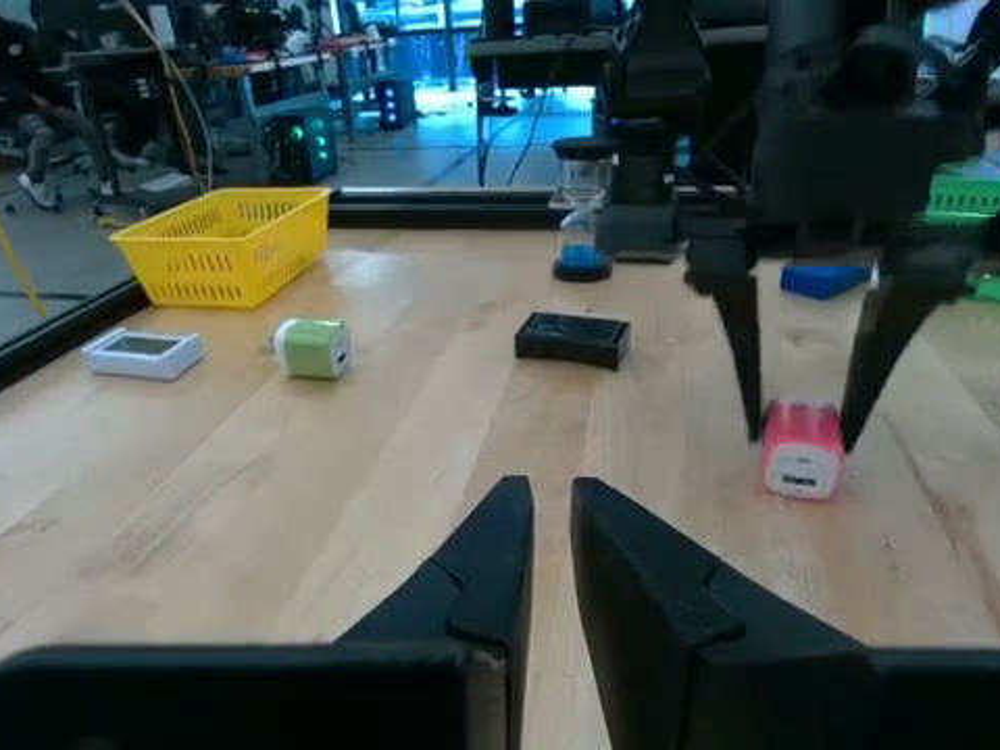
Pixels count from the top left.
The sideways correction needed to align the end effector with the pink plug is 0.113 meters right.
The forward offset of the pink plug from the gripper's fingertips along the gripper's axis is 0.143 meters.
